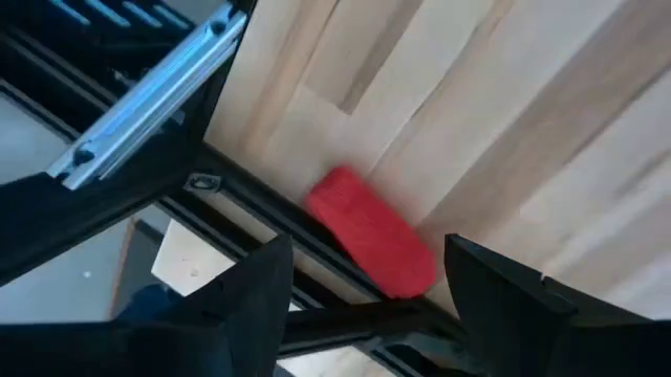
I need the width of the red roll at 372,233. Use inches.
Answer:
1.9 inches.
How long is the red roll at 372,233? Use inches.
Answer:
4.4 inches.
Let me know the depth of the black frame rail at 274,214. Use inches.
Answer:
10.7 inches.
